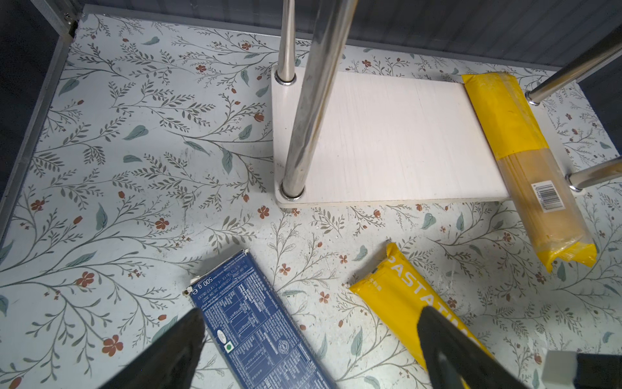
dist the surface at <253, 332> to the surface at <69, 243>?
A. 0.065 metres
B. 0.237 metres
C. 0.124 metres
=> B.
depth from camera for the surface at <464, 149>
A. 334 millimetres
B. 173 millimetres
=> A.
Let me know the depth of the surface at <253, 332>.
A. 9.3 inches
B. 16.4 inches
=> A.
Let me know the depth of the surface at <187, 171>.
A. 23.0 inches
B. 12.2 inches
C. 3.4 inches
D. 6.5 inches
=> B.
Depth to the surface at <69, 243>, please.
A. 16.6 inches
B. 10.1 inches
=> B.
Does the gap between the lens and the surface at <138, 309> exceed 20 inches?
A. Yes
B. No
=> B.
